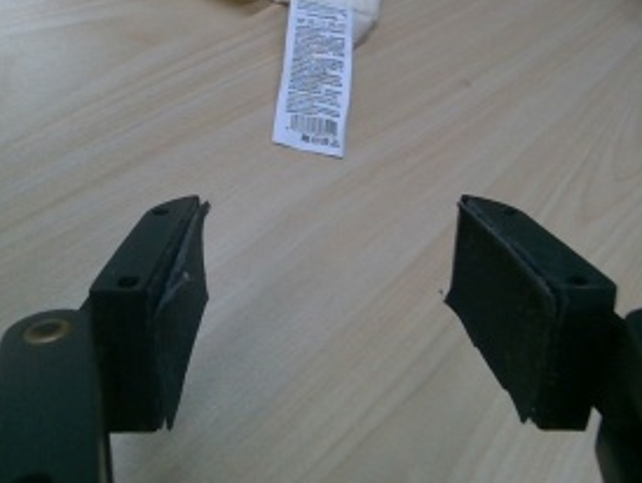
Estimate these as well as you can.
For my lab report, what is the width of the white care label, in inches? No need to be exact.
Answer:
1 inch
